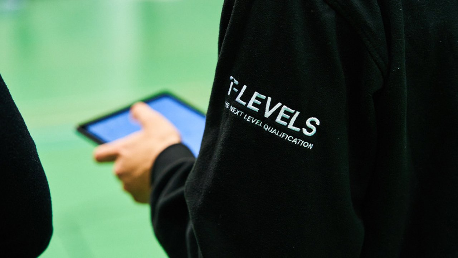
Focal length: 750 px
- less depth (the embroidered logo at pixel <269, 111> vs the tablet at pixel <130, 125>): the embroidered logo
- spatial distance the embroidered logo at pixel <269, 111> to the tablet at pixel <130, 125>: 401 mm
